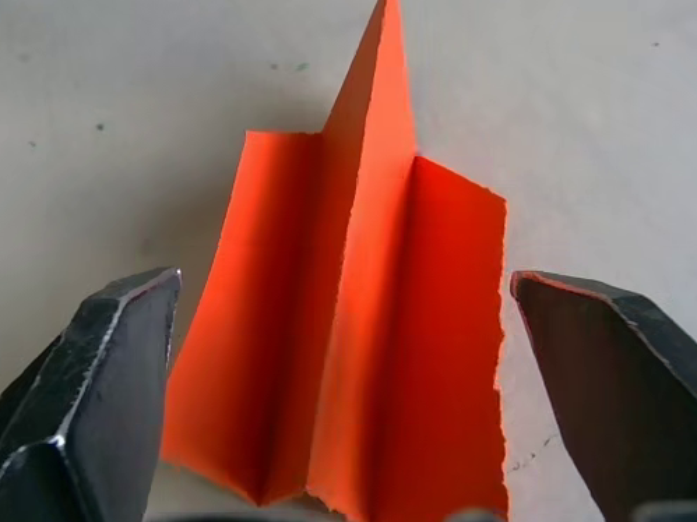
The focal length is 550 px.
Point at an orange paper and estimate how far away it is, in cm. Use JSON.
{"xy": [331, 380], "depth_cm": 10.3}
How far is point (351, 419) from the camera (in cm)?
10.6
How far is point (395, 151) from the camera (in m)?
0.14
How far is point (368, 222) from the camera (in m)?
0.12
